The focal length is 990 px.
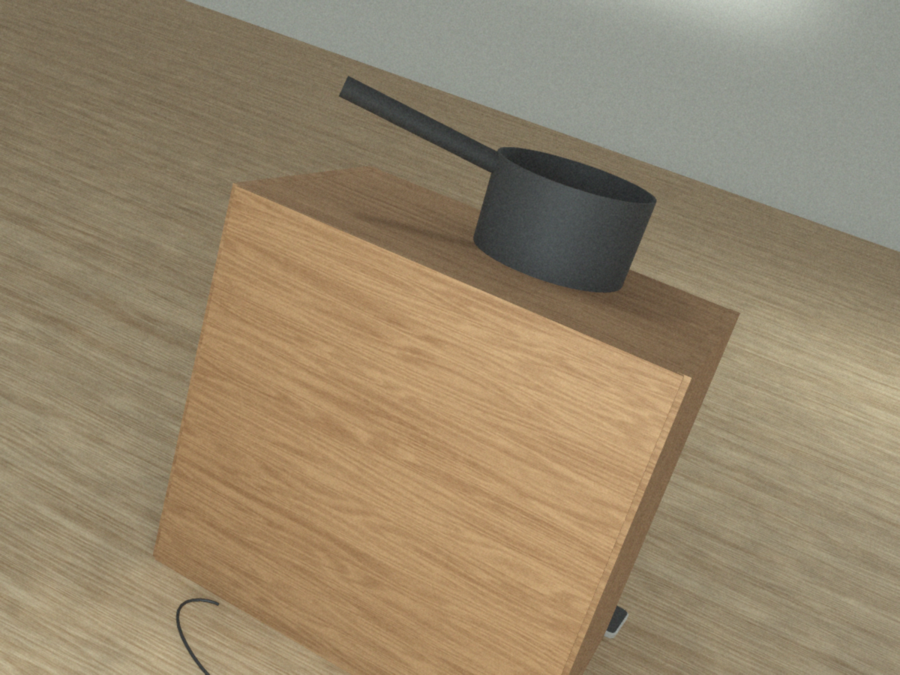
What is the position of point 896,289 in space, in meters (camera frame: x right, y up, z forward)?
(1.829, 0.198, 4.037)

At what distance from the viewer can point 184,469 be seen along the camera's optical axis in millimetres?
1063

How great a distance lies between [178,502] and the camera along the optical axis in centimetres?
107.6

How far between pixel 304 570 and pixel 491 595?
0.210 m

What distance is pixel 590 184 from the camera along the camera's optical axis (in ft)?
3.560

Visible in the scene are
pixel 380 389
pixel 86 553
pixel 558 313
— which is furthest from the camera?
pixel 86 553

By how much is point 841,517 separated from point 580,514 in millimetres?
1068

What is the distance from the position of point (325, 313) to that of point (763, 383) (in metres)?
1.657

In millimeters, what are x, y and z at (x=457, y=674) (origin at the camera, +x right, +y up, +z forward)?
(7, -333, 975)

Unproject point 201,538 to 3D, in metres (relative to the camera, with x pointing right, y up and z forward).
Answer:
(-0.271, -0.219, 1.074)

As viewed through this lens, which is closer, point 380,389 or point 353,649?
point 380,389

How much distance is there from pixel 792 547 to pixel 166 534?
101.1 centimetres

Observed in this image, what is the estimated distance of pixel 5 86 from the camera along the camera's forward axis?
2877 mm

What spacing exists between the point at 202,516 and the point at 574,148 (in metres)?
4.314

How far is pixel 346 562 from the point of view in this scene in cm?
100.0

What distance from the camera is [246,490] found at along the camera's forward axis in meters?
1.034

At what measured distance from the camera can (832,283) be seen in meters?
3.743

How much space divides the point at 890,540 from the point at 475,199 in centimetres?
190.5

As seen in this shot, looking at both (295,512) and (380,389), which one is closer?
(380,389)

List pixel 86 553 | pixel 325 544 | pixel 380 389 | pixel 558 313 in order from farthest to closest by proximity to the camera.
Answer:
pixel 86 553
pixel 325 544
pixel 380 389
pixel 558 313

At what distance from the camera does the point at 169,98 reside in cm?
337.2

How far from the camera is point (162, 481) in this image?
4.118 ft

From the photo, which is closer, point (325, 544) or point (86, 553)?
point (325, 544)
